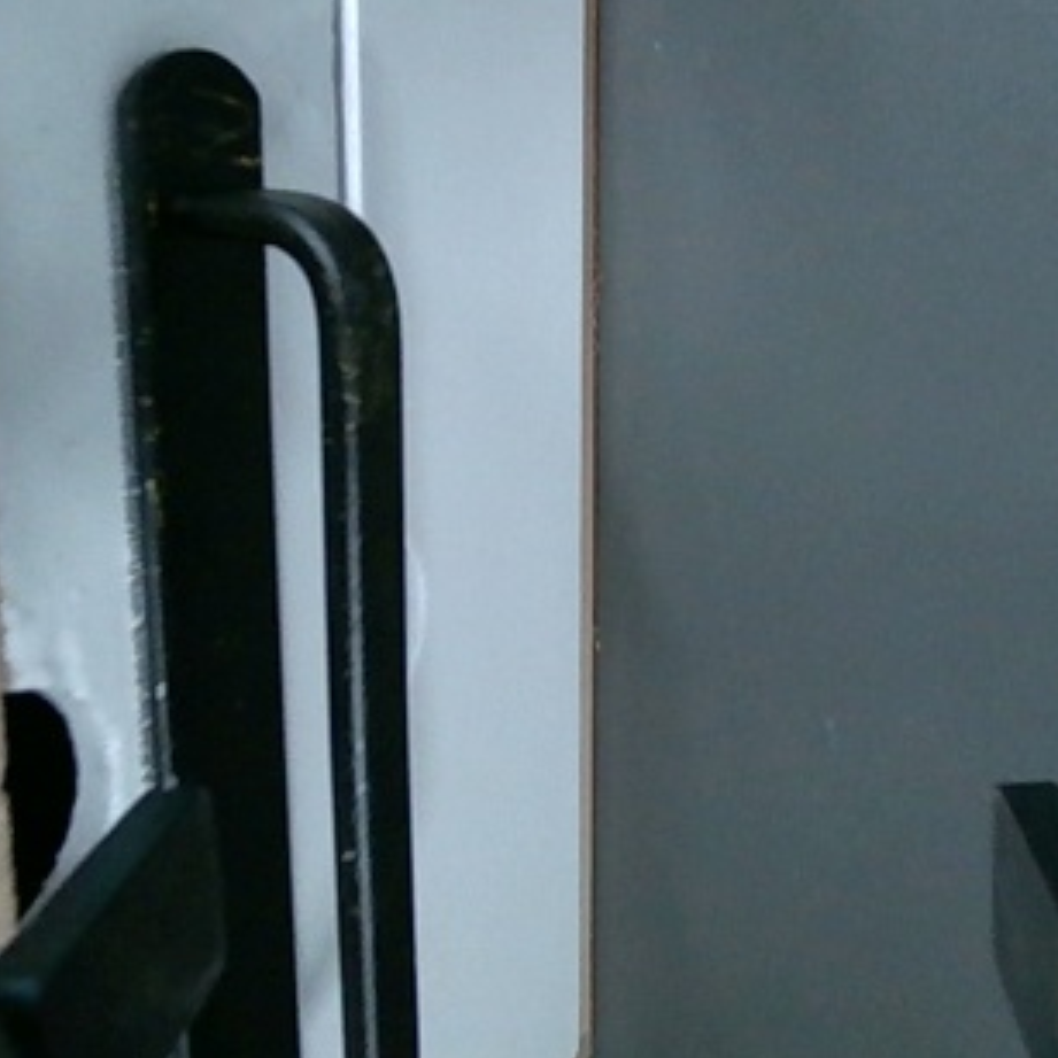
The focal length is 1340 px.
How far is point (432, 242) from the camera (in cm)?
27.2
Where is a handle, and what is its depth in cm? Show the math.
Pixel: (205, 218)
Edge pixels: (150, 621), (401, 608)
Apparent span = √((401 - 150)² + (621 - 608)²) = 251 px
Real span ≈ 3.8 cm
Distance = focal length · real span / apparent span = 1340 · 3.8 / 251 = 20.3 cm
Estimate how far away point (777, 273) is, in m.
0.34
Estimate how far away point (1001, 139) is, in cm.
31.7
